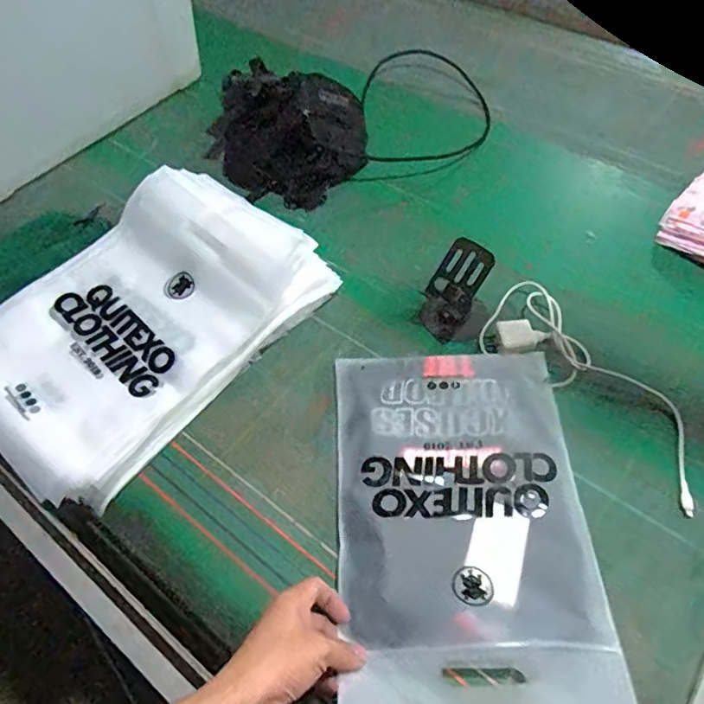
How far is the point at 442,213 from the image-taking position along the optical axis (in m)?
0.838

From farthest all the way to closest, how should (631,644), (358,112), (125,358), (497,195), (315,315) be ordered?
1. (358,112)
2. (497,195)
3. (315,315)
4. (125,358)
5. (631,644)

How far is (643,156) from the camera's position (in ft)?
2.853

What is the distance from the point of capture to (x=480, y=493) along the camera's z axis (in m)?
0.553

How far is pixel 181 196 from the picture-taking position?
28.70 inches

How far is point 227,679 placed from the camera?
392 mm

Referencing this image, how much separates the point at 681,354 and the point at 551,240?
0.227 meters

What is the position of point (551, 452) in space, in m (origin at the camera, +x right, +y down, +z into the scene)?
(0.207, 0.104, 0.573)

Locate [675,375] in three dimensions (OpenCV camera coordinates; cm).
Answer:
(37.5, 2.8, 64.1)

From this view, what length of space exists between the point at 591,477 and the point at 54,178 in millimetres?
953

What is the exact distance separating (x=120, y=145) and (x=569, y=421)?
0.873 metres

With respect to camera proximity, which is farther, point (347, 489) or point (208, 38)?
point (208, 38)

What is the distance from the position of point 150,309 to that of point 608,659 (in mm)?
603

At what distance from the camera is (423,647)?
472 millimetres

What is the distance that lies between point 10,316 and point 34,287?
48 mm

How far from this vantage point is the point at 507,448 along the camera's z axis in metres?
0.578

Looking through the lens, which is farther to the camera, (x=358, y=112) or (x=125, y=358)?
(x=358, y=112)

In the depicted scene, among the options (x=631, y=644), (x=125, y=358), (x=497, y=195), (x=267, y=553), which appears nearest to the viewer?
(x=631, y=644)

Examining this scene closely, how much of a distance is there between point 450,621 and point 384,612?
0.189 ft

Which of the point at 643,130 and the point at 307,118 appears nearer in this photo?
the point at 307,118

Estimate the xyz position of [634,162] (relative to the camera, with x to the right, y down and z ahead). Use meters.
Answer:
(0.440, -0.296, 0.863)

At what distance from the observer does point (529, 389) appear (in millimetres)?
629

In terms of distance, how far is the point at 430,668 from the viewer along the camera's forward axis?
46.5 cm
